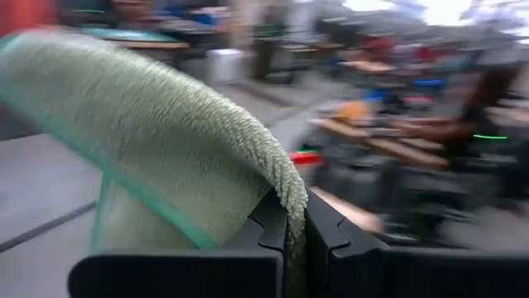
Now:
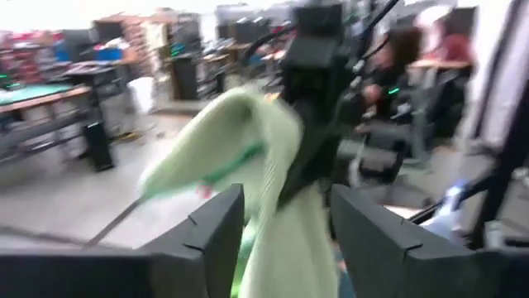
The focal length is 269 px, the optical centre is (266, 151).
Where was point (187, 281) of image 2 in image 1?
on the gripper
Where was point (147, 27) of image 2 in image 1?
[247, 3]
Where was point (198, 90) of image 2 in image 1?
[276, 75]
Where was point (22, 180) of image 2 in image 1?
hidden
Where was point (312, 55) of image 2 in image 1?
moved
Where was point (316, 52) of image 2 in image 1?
moved
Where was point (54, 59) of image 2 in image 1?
[165, 11]
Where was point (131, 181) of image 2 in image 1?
hidden
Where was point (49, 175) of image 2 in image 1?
hidden
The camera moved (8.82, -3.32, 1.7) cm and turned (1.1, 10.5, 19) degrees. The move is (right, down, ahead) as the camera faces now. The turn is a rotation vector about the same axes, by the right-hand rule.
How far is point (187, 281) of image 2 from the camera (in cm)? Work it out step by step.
Match in image 1: it moves with the camera, so can't triangulate
Depth by eye ≈ 4.8 cm
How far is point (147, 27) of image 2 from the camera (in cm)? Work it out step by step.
Match in image 1: (247, 3)
Lens distortion: small
With the camera's turn undone = (247, 3) rotated by (-1.1, -10.5, -19) degrees = (149, 26)
Shift in x = 149 - 147 = 2 px, too small to triangulate
Depth by eye ≈ 513.3 cm
